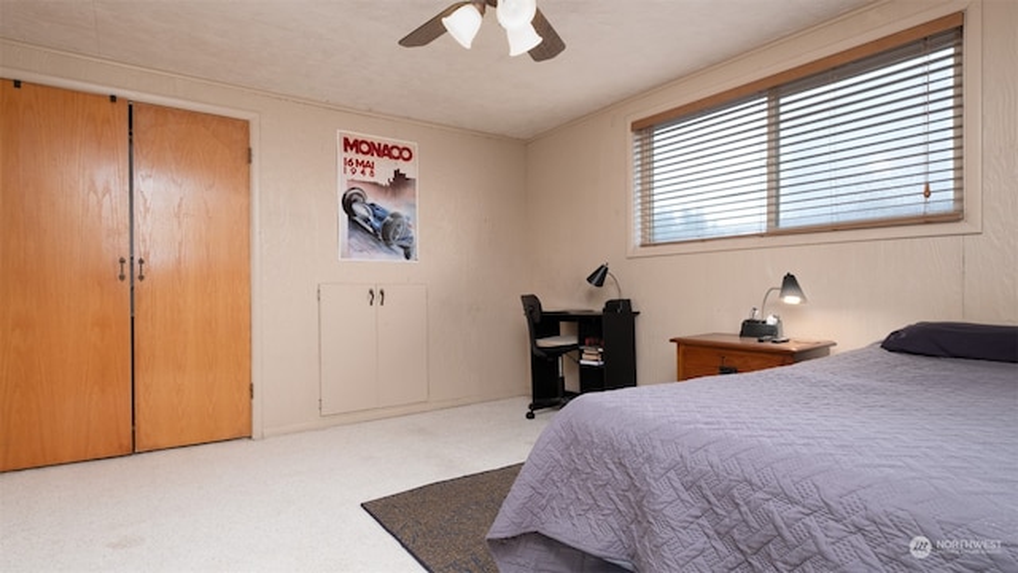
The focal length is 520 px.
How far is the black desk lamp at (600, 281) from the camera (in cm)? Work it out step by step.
Edges: (599, 265), (622, 298)
True span ≈ 31.2 cm
Apparent span = √((622 − 599)² + (298 − 265)²) = 40 px
Distance = focal length × true span / apparent span = 520 × 31.2 / 40 = 405.6 cm
